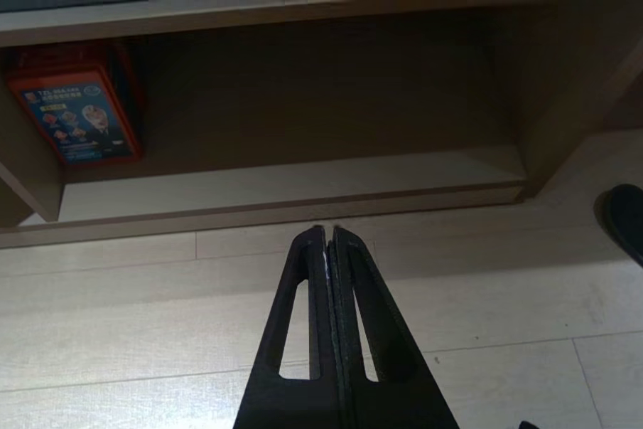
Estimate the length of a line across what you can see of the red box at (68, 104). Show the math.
Actual size ≈ 20.1 cm
Edge pixels: (23, 109), (144, 98)
Size in pixels = sqrt((144 - 23)^2 + (109 - 98)^2) = 121 px
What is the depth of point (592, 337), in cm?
72.3
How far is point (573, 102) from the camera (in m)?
0.630
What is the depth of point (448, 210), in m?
0.818
